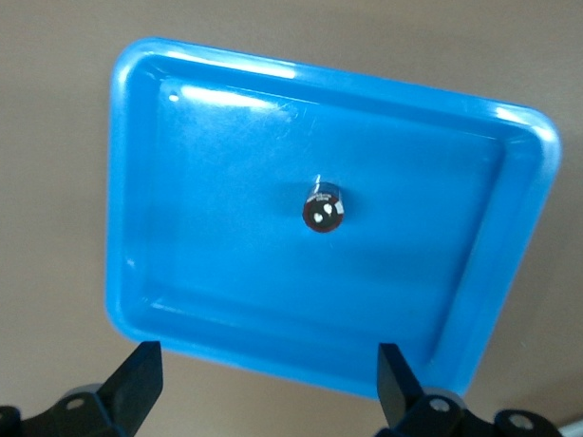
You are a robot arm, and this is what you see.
Q: Let me check the distance from the point at [343, 346] to the point at [64, 286]. (in m) Digits only.
A: 0.283
Q: How far is the point at [354, 221] from me, looking through this camera? (in m) Digits only.
A: 0.316
Q: How far is the point at [64, 286] from me, looking through this camera? (in m) Digits only.
A: 0.365
Q: the depth at the point at [343, 346]? (in m) Digits only.
A: 0.350
Q: need distance the point at [354, 221] to the point at [308, 28]
(in m) Digits only.
A: 0.156
Q: Estimate the distance that separates the point at [462, 138] and the point at [474, 137]. (in m) Digits only.
A: 0.008
Q: Could you check if the point at [308, 28] is closer to the camera than 0.2 metres?
A: No
